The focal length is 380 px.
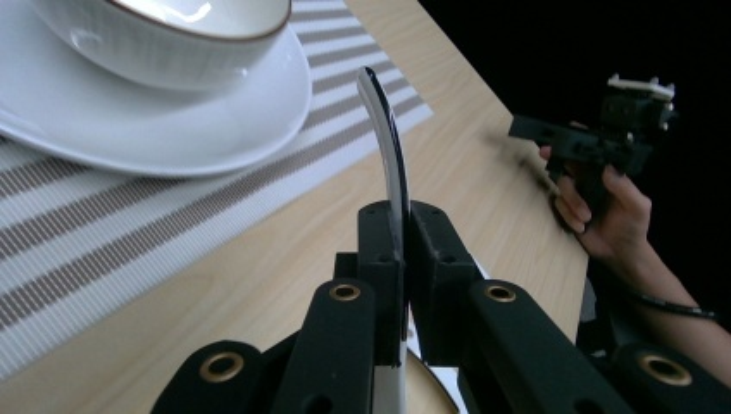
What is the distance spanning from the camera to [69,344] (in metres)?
0.14

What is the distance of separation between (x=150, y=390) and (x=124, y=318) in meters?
0.03

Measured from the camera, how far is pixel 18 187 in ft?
0.48

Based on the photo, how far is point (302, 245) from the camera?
8.37 inches

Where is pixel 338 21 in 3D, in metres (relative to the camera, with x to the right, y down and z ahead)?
(-0.026, -0.178, 0.356)

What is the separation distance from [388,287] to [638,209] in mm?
397

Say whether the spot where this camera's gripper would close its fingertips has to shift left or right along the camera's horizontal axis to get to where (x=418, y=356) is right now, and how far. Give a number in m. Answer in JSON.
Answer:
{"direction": "right", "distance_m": 0.021}

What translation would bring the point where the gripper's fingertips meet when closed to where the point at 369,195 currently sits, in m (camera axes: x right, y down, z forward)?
(-0.007, -0.016, 0.152)

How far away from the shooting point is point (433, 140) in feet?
1.16

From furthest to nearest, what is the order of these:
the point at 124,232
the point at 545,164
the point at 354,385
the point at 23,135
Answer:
1. the point at 545,164
2. the point at 124,232
3. the point at 23,135
4. the point at 354,385

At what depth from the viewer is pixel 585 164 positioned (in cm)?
40.3

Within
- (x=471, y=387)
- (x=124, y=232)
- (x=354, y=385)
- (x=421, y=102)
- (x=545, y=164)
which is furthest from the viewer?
(x=545, y=164)

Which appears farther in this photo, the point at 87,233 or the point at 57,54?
the point at 57,54

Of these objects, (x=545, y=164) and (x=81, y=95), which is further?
(x=545, y=164)

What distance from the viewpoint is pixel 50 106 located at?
160 mm

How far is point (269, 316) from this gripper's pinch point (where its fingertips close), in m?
0.10

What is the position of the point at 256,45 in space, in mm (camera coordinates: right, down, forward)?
(-49, -73, 167)

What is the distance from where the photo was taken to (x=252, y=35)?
0.539ft

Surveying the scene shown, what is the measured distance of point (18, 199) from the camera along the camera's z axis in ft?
0.48

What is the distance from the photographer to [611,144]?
34.1cm

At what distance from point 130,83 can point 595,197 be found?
0.43m

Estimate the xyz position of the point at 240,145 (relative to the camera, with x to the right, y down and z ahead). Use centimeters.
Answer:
(-6.9, -3.4, 20.6)

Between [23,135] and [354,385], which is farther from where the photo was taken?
[23,135]

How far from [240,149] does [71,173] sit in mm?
75

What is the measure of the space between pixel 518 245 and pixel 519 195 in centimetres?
7.4

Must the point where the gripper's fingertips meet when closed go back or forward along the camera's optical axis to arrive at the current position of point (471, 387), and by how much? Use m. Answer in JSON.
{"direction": "back", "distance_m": 0.044}

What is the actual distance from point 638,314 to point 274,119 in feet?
1.47
